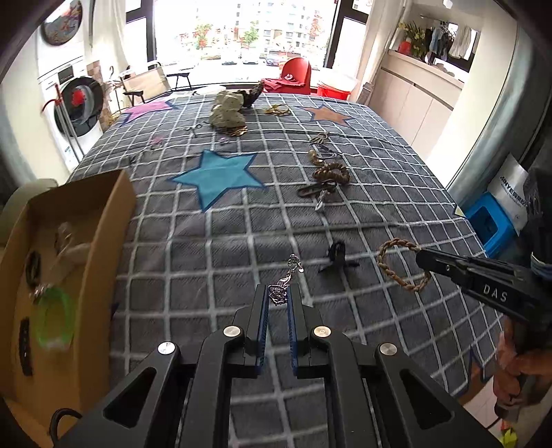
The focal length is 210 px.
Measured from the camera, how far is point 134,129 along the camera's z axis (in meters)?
0.351

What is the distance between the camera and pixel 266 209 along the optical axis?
0.801 feet

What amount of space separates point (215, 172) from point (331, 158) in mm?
185

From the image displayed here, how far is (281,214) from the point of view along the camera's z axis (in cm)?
24.2

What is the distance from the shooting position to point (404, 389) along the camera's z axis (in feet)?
0.146

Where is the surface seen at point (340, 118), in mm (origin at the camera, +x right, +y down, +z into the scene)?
(154, -289, 452)

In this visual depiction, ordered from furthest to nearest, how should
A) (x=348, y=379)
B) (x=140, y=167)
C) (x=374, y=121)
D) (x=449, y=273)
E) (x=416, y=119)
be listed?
1. (x=416, y=119)
2. (x=374, y=121)
3. (x=140, y=167)
4. (x=449, y=273)
5. (x=348, y=379)

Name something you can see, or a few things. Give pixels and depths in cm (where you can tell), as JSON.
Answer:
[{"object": "green bangle", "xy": [55, 317]}, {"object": "braided rope bracelet", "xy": [399, 265]}, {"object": "grid blanket", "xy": [241, 241], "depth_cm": 21.5}, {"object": "silver chain", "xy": [279, 291]}]

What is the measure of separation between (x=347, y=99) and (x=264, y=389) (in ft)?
7.149

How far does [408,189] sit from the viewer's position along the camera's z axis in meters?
0.311

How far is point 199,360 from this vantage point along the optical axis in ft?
0.201

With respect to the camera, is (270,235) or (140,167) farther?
(140,167)

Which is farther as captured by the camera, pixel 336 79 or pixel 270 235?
pixel 336 79

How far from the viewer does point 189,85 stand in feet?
4.126

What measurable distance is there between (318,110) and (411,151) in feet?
0.835

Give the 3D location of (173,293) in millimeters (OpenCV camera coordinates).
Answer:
(-96, 53, 173)

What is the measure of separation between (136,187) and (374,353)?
315 millimetres

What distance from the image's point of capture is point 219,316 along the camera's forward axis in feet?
0.552
